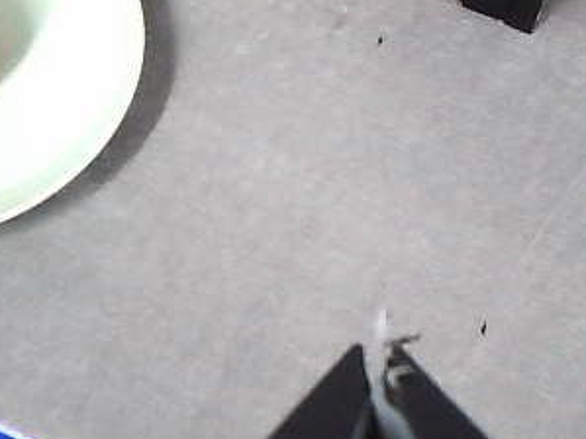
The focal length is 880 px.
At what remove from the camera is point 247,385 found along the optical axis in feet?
1.382

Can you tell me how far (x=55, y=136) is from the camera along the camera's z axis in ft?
1.513

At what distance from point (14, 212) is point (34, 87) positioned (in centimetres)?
7.6

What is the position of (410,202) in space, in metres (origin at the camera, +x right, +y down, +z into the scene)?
(0.060, -0.008, 0.444)

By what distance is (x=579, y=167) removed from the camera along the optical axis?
44.4cm

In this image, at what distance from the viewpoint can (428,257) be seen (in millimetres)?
435

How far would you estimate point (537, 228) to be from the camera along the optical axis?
43.6 cm

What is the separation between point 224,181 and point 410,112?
0.103 meters

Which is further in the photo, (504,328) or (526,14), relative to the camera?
(526,14)

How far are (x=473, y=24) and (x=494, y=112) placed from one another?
0.177 ft

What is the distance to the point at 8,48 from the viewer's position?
0.480 meters

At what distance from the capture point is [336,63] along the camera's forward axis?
1.547 feet

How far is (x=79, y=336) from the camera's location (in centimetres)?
43.4

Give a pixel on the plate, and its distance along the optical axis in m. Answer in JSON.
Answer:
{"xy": [32, 104], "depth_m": 0.469}

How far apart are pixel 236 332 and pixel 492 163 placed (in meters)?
0.155

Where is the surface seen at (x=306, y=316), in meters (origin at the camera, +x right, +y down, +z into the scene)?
(0.007, 0.047, 0.430)

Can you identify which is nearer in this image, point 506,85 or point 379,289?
point 379,289
